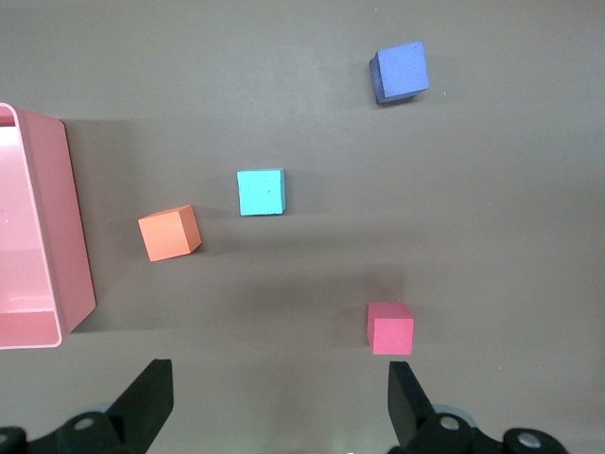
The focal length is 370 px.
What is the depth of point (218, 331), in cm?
60.7
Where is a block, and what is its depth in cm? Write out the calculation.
Pixel: (171, 232)
Opposite edges: (144, 240), (197, 227)
Apparent size = sqrt((197 - 144)^2 + (240 - 227)^2) = 55 px
True size: about 7.8 cm
Depth = focal length * true size / apparent size = 370 * 7.8 / 55 = 52.5 cm
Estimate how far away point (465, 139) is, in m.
0.542
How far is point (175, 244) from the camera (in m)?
0.514
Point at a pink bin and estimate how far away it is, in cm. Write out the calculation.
Pixel: (53, 293)
Opposite edges: (47, 117), (47, 346)
Apparent size = 346 - 117 = 229 px
True size: about 31.6 cm
Depth = focal length * true size / apparent size = 370 * 31.6 / 229 = 51.1 cm
